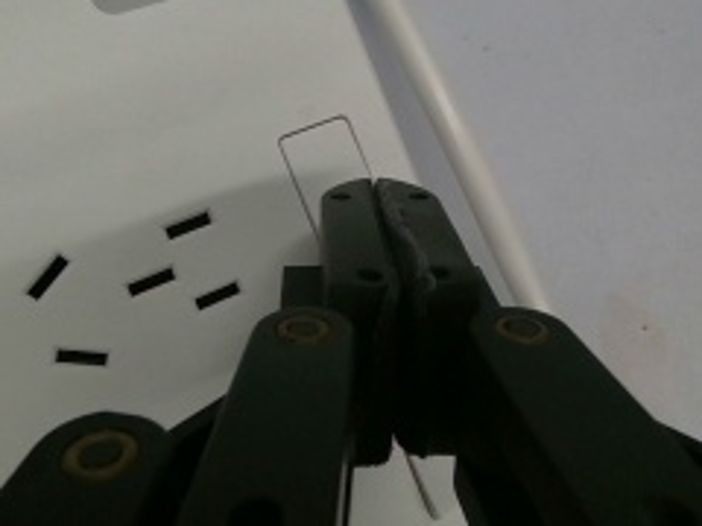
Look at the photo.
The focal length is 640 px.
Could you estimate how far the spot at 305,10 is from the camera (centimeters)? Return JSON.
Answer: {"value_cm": 11.1}
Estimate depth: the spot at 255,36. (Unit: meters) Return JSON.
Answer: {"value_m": 0.108}
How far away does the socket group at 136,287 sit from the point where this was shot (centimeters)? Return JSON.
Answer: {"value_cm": 10.2}
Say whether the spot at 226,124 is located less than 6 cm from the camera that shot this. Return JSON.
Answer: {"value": false}
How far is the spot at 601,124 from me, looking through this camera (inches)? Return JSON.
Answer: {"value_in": 6.2}
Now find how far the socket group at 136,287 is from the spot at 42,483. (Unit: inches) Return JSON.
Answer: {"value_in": 2.0}
